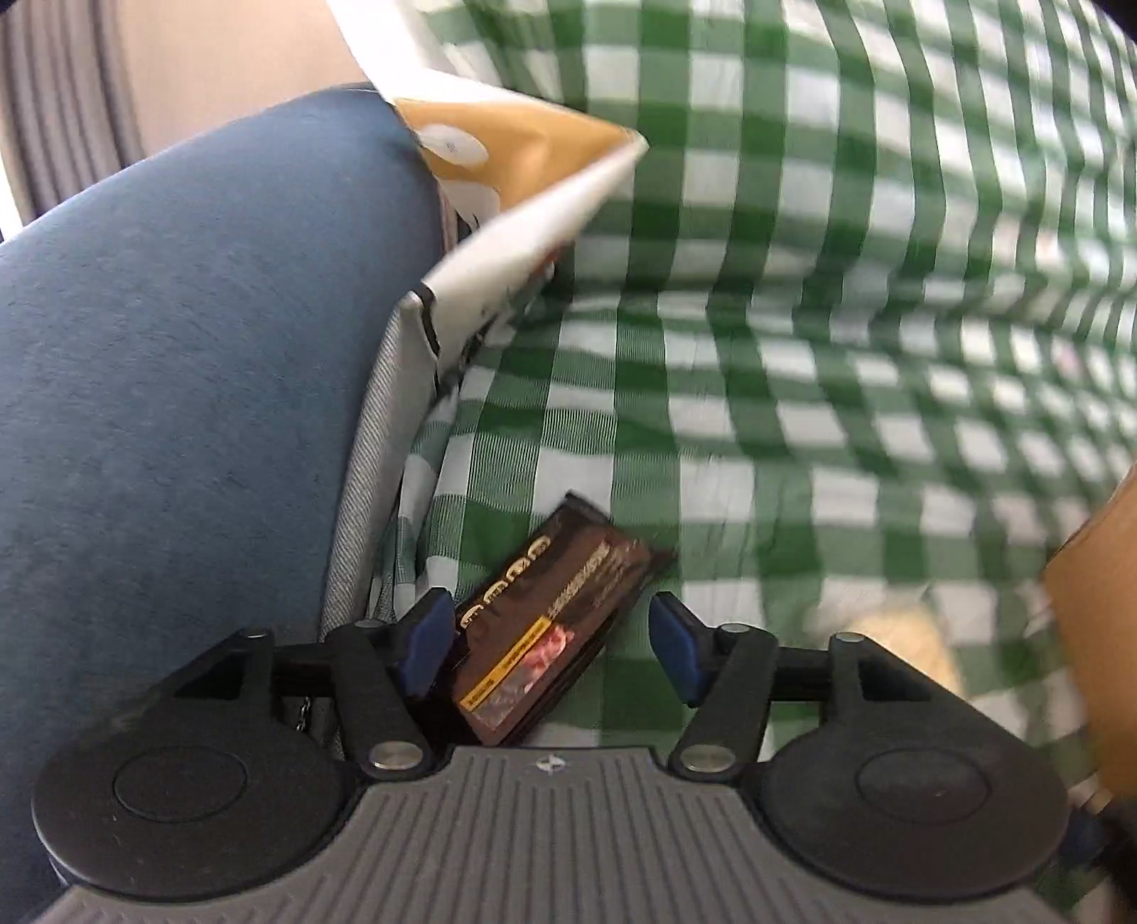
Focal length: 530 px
The estimated width of the dark brown snack bar is 4.3cm.
Of the blue cushion and the green checked cloth, nearest the camera position is the blue cushion.
The estimated distance from the blue cushion seen at (177, 391) to the dark brown snack bar seen at (554, 619) is 12.7cm.
